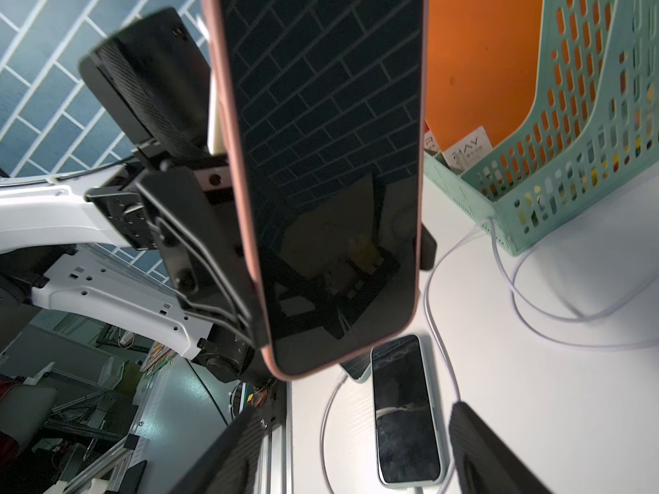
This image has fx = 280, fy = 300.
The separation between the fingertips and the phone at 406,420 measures 26 cm.
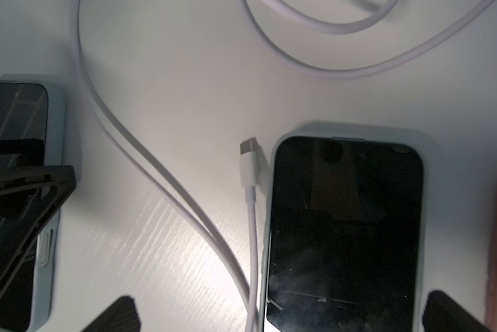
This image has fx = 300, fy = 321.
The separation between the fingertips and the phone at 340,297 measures 7 cm.
